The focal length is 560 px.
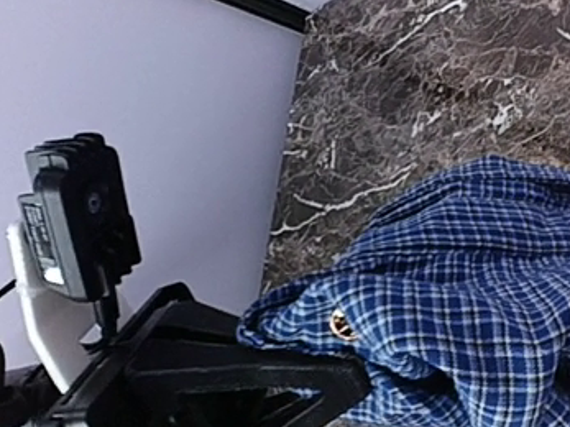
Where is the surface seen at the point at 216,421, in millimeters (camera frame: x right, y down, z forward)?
(-25, 76, 195)

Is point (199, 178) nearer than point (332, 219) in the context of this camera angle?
No

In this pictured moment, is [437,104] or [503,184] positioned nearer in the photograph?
[503,184]

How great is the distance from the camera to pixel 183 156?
776 millimetres

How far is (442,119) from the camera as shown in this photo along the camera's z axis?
0.55m

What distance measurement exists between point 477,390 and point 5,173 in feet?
2.22

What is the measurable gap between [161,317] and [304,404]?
0.210 feet

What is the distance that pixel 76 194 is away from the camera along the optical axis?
0.17m

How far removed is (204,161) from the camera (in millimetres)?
791

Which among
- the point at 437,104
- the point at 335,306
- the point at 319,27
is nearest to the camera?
the point at 335,306

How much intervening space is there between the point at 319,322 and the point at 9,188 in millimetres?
615

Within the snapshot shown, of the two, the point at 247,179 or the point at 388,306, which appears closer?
the point at 388,306

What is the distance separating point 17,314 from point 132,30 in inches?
16.46

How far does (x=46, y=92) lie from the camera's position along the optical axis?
2.260 ft

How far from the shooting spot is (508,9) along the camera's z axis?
0.49 m

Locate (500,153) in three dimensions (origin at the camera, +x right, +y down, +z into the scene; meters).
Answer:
(0.189, -0.053, 0.469)

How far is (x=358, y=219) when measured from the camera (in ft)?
2.06

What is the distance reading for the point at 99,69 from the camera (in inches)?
28.46

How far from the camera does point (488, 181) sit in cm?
22.1

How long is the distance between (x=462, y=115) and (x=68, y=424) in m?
0.46

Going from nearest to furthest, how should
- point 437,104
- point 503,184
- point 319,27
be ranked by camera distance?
point 503,184, point 437,104, point 319,27

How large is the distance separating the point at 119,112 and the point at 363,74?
1.082ft

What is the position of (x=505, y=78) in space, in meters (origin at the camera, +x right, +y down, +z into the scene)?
(0.202, -0.125, 0.480)
